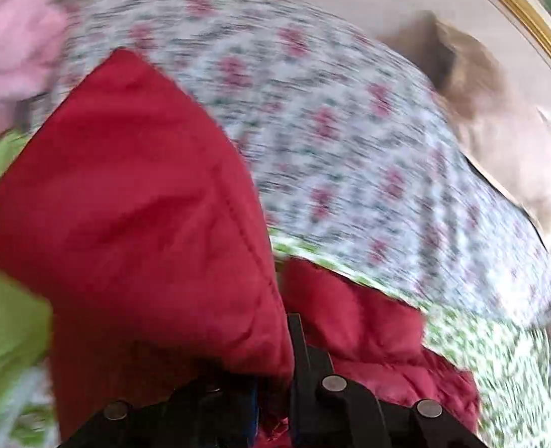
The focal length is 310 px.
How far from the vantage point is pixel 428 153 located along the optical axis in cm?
44.0

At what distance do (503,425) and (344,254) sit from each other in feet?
1.593

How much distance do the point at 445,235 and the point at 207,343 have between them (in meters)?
0.543

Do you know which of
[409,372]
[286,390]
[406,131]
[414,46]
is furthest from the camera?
[414,46]

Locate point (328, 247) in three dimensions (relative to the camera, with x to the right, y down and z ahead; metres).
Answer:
(0.089, 0.040, 0.517)

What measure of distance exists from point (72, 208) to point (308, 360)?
0.078 meters

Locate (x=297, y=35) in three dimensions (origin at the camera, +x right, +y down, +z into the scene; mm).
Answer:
(30, -258, 370)

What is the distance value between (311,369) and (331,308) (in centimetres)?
33.4

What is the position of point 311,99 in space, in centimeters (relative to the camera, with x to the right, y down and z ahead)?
(4.9, -16.9, 39.6)

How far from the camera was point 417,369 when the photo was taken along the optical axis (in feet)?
1.217

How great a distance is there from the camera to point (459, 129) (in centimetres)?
46.4

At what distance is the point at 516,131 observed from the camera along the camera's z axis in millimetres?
466

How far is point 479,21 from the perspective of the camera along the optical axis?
50.6 cm

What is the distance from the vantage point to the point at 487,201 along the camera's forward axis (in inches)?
20.84

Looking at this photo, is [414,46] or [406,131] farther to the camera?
[414,46]

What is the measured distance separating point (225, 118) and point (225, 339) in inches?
14.94

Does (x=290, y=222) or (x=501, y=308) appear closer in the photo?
(x=290, y=222)

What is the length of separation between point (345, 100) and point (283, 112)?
0.087 metres

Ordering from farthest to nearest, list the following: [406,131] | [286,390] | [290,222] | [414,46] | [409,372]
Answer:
[414,46], [290,222], [406,131], [409,372], [286,390]

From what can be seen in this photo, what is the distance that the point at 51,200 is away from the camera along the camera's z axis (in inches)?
2.26

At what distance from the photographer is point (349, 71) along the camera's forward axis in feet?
1.273

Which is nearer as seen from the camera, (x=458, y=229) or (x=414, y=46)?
(x=458, y=229)

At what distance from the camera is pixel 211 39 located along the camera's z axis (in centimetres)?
35.5
